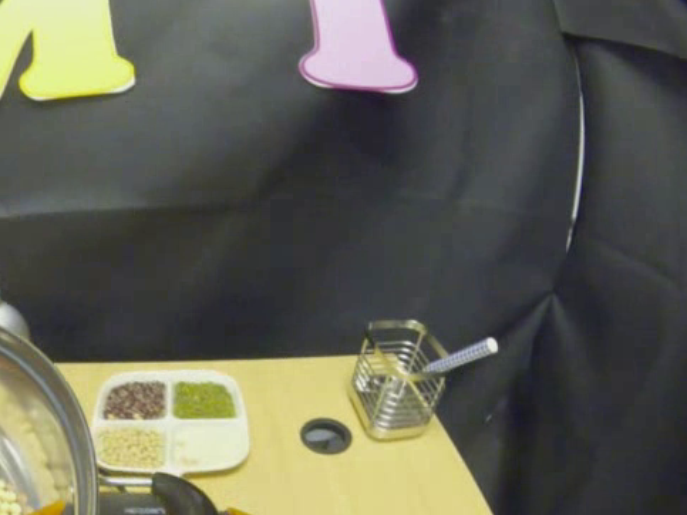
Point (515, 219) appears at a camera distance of 749 mm.
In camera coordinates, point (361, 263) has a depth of 698 mm.
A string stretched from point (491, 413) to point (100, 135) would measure 928 mm.
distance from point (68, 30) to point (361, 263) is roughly 555 mm
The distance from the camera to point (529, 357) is 871 mm.
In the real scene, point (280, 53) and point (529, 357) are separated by 748 mm, point to point.
